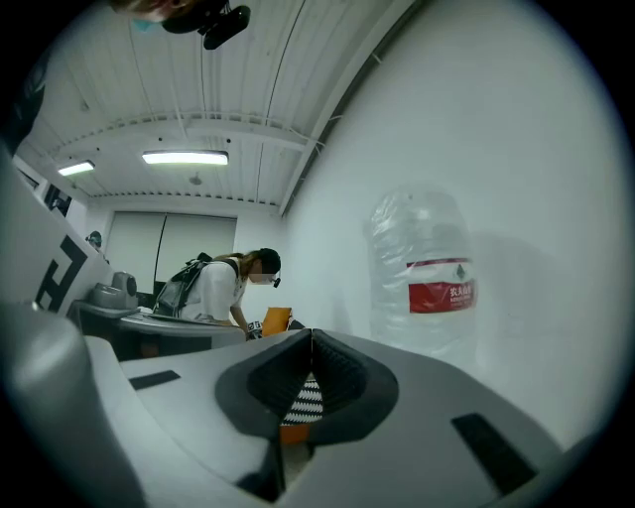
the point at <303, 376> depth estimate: 9.0 centimeters
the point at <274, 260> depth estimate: 95.4 centimeters
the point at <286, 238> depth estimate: 299.7 centimeters
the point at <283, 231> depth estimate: 313.5 centimeters
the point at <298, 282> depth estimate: 198.5 centimeters
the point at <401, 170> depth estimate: 60.5 centimeters
